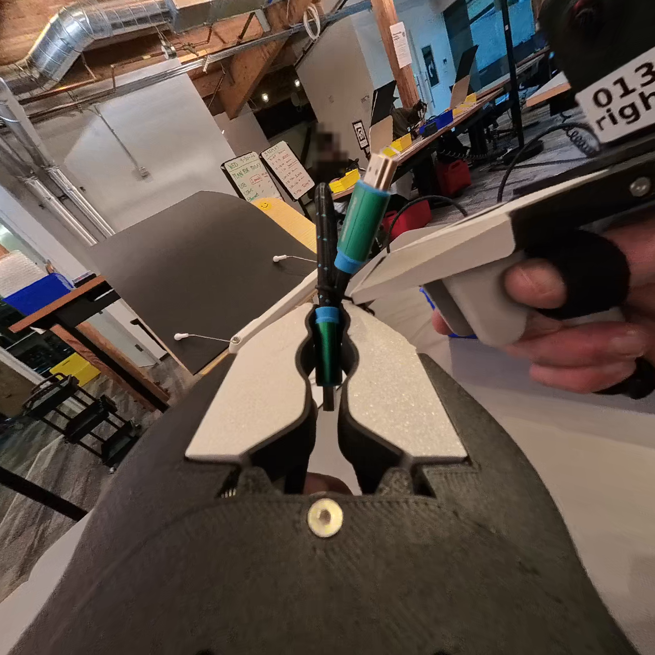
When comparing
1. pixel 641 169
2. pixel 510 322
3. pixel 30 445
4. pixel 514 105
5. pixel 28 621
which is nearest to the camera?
pixel 641 169

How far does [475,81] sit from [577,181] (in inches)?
277.77

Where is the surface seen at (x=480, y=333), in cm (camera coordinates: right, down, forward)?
(7.1, 0.3, 12.6)

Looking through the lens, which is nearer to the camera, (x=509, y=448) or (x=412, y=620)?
(x=412, y=620)

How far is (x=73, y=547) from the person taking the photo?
0.50 meters

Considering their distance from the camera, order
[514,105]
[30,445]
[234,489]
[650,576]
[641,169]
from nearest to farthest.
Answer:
[234,489], [641,169], [650,576], [514,105], [30,445]

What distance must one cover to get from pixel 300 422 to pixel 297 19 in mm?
6352

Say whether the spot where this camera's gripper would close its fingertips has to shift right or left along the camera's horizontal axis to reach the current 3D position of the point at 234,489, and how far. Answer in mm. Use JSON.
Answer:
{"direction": "left", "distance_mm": 20}

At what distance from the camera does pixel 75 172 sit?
3.40m

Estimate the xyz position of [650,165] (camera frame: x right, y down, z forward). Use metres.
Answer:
(0.103, -0.051, 0.087)

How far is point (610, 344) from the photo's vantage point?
12.6cm

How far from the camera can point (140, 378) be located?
2.38 meters

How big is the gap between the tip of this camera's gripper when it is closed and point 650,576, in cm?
28.2

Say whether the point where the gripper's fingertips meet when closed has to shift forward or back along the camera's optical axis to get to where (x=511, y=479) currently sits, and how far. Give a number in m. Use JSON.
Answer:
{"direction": "back", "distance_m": 0.084}

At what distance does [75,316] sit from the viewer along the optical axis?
1337 millimetres

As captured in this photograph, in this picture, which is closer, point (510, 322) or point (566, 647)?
point (566, 647)

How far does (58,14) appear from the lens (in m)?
2.12

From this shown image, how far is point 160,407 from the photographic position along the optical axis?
1843 millimetres

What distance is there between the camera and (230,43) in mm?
4229

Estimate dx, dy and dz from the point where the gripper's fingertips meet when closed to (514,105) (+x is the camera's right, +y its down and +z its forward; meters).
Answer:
(2.045, -2.415, 2.866)

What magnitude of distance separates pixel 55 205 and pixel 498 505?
4697 mm

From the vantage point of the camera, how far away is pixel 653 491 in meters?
0.21

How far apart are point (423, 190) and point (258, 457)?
3.72m

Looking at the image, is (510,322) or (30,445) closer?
(510,322)

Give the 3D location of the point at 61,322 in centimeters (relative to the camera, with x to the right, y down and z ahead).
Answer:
(-127.3, -2.5, 131.7)

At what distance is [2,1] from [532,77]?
222.21 inches

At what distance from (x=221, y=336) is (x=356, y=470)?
0.26 meters
